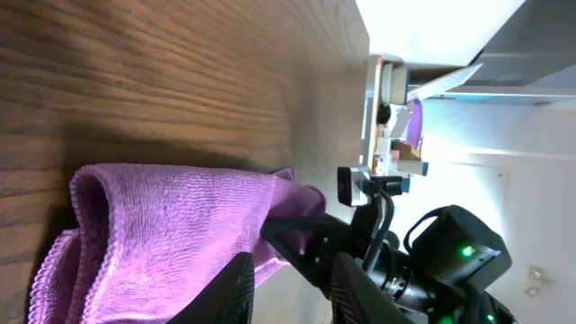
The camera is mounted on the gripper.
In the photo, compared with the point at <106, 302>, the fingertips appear higher.
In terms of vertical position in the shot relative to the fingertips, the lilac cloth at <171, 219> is further up.
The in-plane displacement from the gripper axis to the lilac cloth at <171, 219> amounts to 60 mm left and 20 mm down.
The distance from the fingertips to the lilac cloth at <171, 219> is 81 mm.
